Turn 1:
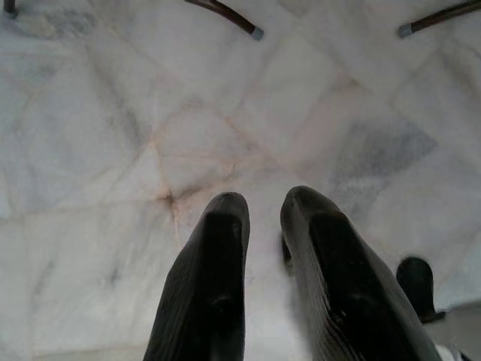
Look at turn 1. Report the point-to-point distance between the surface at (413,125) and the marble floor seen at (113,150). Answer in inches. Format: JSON {"result_in": 25.8}
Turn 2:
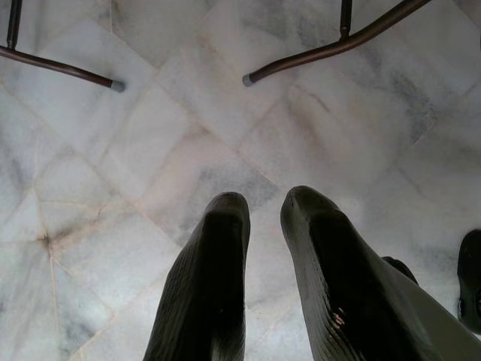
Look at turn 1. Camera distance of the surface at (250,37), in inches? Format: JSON {"result_in": 27.1}
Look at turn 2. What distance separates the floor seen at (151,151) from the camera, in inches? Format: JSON {"result_in": 27.9}
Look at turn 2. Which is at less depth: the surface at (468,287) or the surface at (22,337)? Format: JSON {"result": "surface at (468,287)"}
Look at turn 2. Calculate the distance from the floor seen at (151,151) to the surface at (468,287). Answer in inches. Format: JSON {"result_in": 27.8}
